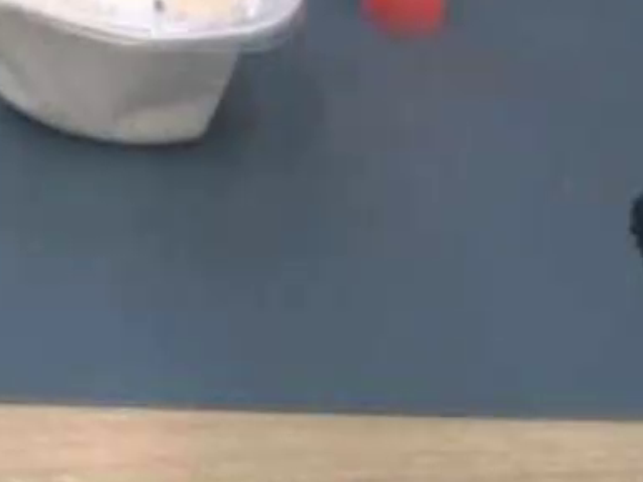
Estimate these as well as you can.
Q1. Pick the nearer of the point at 592,456 and the point at 306,83.
A1. the point at 592,456

Q2. Can you tell how far the point at 198,168 is from the camera, in cm?
A2. approx. 39.7 cm

Q3. Tell me how far into the scene the point at 333,7 sits, measured from the camera. In cm, please.
A3. approx. 55.0 cm

Q4. Depth to the point at 334,167, please. In cm, please.
A4. approx. 41.4 cm

Q5. Guess how far the point at 142,399 is from the lens. In cm, please.
A5. approx. 29.1 cm

Q6. I want to know how far the point at 625,72 is from the camera. In cm, please.
A6. approx. 53.6 cm

